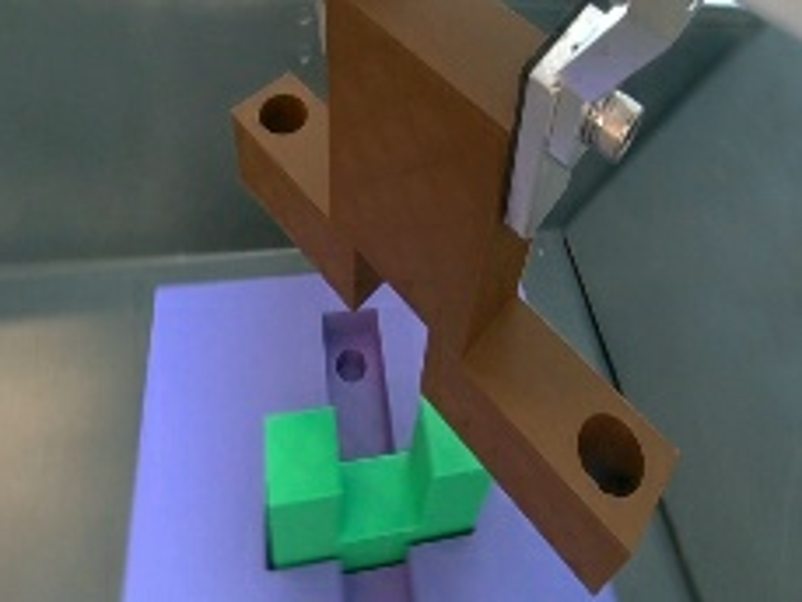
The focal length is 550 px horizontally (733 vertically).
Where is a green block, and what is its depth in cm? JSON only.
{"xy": [302, 484], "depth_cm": 22.3}
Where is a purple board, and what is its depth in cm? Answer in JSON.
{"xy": [201, 593], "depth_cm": 24.7}
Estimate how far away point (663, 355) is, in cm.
37.5
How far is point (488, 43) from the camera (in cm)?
13.1
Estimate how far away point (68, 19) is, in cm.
32.3
